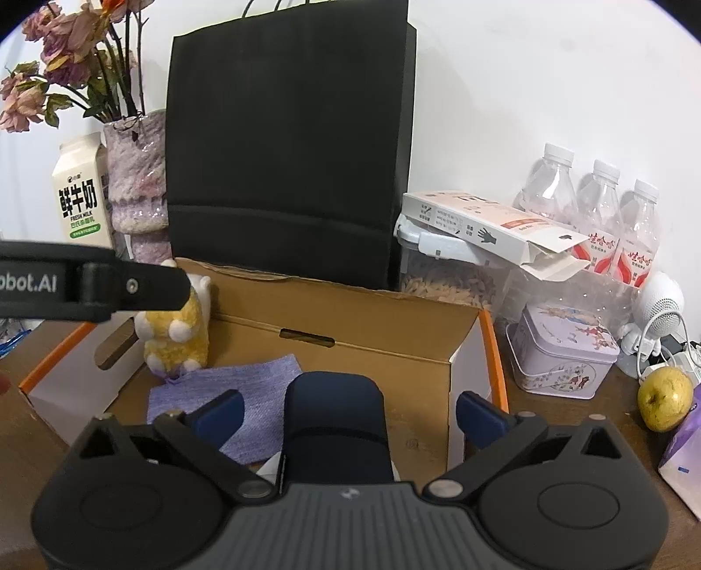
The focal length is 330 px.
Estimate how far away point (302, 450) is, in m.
0.180
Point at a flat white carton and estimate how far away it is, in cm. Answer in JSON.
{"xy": [491, 228], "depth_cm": 22.4}
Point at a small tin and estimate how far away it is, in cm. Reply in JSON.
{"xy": [565, 351], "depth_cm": 24.9}
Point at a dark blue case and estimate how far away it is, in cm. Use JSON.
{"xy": [335, 421], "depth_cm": 20.1}
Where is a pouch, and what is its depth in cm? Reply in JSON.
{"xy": [267, 402], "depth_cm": 25.0}
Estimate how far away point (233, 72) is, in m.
0.219
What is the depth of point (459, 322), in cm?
28.2
